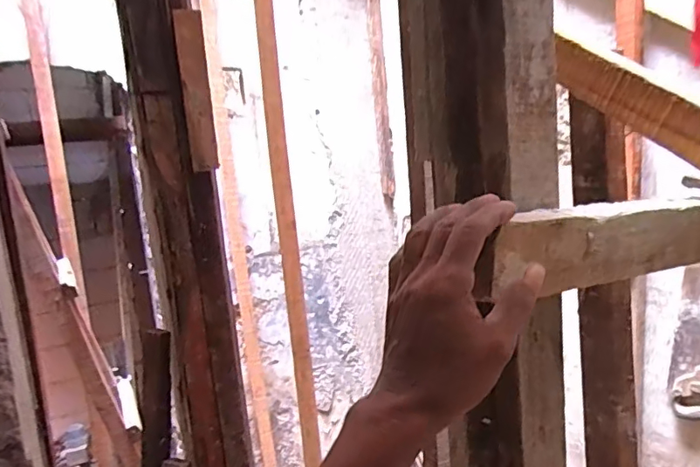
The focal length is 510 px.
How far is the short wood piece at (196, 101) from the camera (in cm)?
98.2
